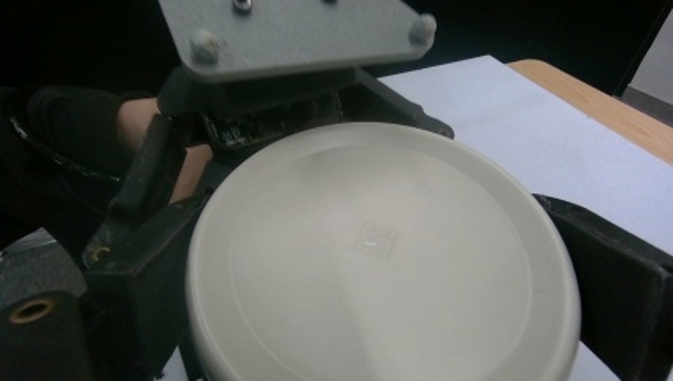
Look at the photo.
Point to the lid. Not visible? Then just say 'unknown'. (381, 262)
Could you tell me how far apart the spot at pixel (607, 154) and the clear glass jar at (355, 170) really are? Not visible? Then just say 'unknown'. unknown
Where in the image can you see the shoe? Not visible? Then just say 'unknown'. unknown
